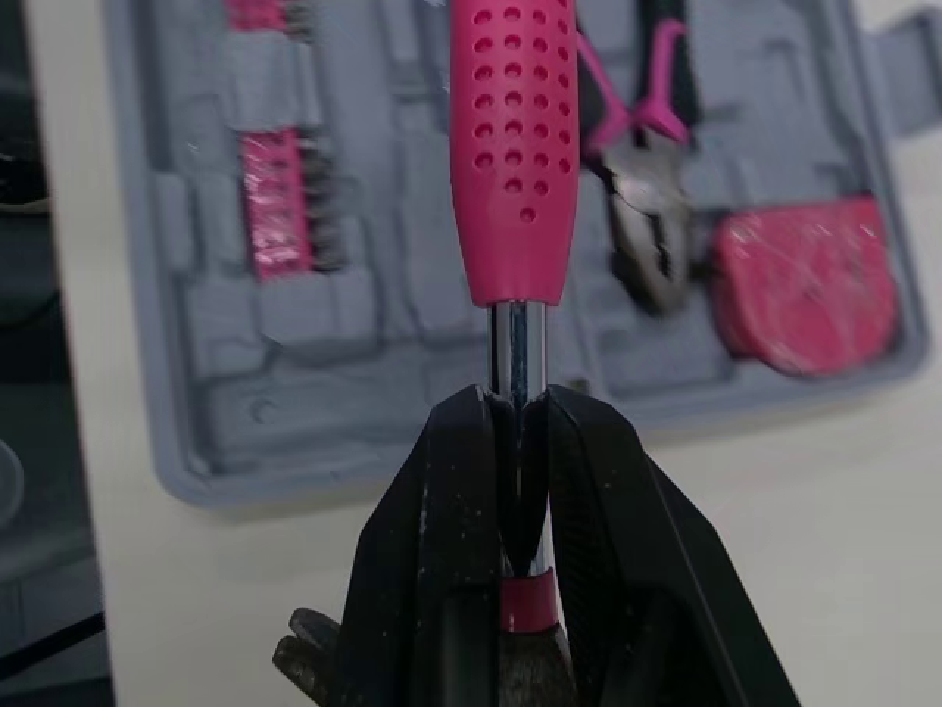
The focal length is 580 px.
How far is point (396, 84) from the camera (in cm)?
18.4
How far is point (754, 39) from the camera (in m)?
0.201
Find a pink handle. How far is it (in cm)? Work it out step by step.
Position in the image: (515, 92)
Endpoints: (452, 153), (577, 150)
Size in the image = √((577 - 452)² + (153 - 150)²) = 125 px
Actual size ≈ 2.2 cm
Distance from the camera = focal length × actual size / size in the image = 580 × 2.2 / 125 = 10.2 cm
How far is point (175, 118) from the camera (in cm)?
17.7
